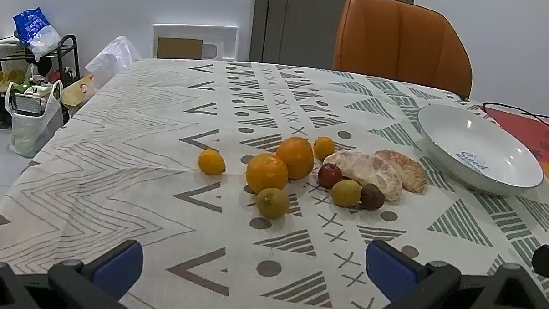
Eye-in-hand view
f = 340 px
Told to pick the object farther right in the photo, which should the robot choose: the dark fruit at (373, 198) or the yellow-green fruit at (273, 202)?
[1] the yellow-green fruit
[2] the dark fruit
2
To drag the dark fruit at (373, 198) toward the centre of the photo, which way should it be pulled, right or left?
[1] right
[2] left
2
